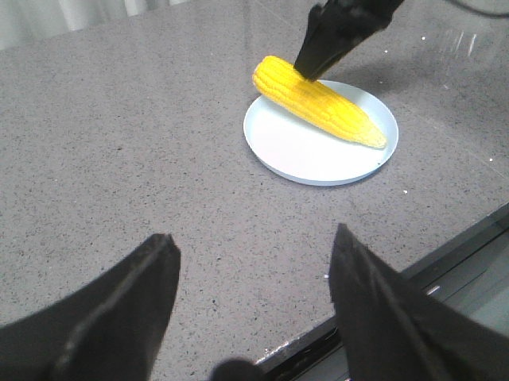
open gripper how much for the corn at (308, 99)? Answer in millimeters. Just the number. 45
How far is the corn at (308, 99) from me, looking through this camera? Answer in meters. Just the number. 0.458
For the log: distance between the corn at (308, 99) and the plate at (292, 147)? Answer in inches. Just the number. 2.3
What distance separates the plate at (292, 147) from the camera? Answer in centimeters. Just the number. 46.2
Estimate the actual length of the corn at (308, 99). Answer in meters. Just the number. 0.179
